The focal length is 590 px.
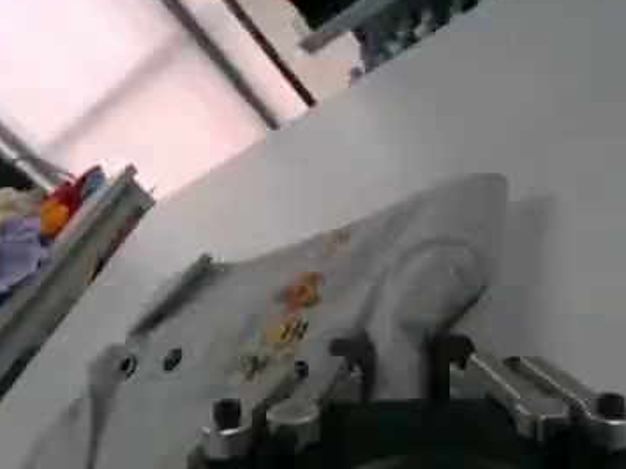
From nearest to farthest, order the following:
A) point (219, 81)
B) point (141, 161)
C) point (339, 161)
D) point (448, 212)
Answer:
point (448, 212) → point (339, 161) → point (219, 81) → point (141, 161)

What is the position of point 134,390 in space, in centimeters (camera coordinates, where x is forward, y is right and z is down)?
(38.3, -11.0, 9.8)

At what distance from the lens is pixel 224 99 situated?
7.662 feet

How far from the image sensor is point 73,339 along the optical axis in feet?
2.02

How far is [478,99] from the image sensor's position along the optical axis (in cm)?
36.0

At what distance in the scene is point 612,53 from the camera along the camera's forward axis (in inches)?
11.38

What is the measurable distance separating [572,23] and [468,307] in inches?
8.80

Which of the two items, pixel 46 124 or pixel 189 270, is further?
pixel 46 124

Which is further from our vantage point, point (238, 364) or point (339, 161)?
point (339, 161)

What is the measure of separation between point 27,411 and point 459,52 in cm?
47.8

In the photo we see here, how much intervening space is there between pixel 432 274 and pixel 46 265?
104.3 centimetres

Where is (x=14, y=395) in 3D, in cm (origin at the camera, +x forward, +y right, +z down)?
(61.1, -28.8, 15.8)

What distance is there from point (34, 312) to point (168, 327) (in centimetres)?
78.4

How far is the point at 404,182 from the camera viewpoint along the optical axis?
349mm

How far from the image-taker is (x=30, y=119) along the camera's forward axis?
108.49 inches

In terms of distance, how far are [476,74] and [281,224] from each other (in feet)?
0.58

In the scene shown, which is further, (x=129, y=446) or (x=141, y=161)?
(x=141, y=161)

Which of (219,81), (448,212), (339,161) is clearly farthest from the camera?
(219,81)

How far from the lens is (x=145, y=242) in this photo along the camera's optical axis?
2.309 ft

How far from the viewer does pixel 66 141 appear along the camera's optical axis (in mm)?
2782

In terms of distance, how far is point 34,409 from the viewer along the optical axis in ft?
1.74

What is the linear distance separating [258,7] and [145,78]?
628 millimetres

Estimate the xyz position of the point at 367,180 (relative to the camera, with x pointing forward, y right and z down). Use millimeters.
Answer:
(390, 38, -36)
